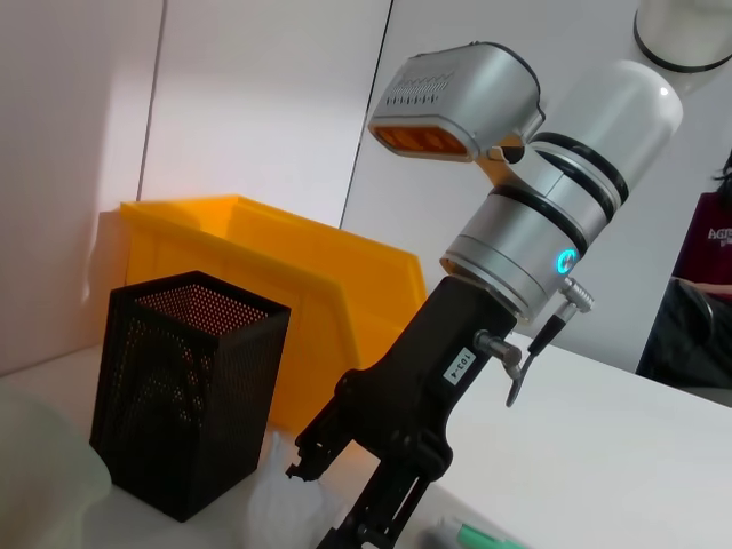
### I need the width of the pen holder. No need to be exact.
98 millimeters

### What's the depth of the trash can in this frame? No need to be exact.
452 millimeters

